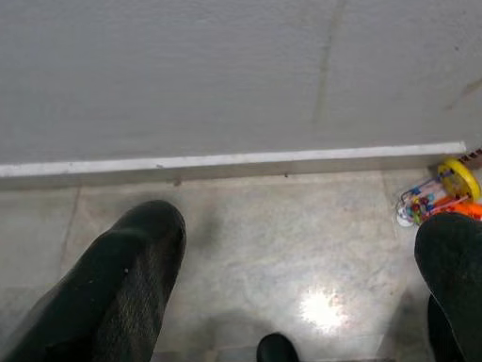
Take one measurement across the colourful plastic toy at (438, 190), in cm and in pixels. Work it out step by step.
Actual span: about 13.0 cm
Edge pixels: (401, 194), (479, 187)
Apparent span = sqrt((479 - 401)^2 + (194 - 187)^2) = 78 px
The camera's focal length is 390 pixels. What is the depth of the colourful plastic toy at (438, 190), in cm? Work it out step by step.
Distance = focal length * actual span / apparent span = 390 * 13.0 / 78 = 65.0 cm
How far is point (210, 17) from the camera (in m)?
0.30
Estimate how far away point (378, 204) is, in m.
0.70
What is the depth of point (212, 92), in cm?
41.8
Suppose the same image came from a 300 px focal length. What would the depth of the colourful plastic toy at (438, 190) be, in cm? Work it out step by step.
Distance = focal length * actual span / apparent span = 300 * 13.0 / 78 = 50.0 cm
